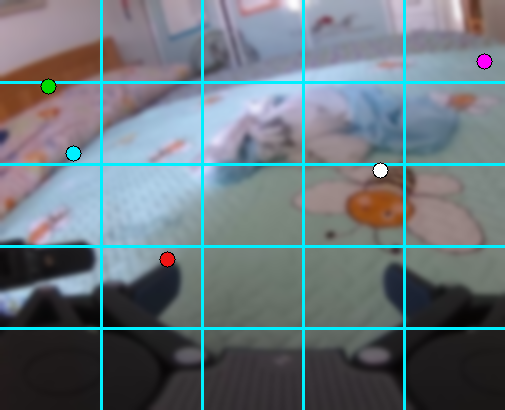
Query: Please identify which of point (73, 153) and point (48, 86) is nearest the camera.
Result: When point (73, 153) and point (48, 86) are compared by distance to the camera, the closer is point (73, 153).
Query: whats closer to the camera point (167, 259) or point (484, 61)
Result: From the camera's viewpoint, the closer of point (167, 259) and point (484, 61) is point (167, 259).
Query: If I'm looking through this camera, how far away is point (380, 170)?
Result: The distance from the camera to point (380, 170) is 32.6 centimeters.
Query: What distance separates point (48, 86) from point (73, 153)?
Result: The 3D distance between point (48, 86) and point (73, 153) comes to 79.6 centimeters.
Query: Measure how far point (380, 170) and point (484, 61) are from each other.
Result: Point (484, 61) lies at a distance from point (380, 170) of about 65.3 centimeters.
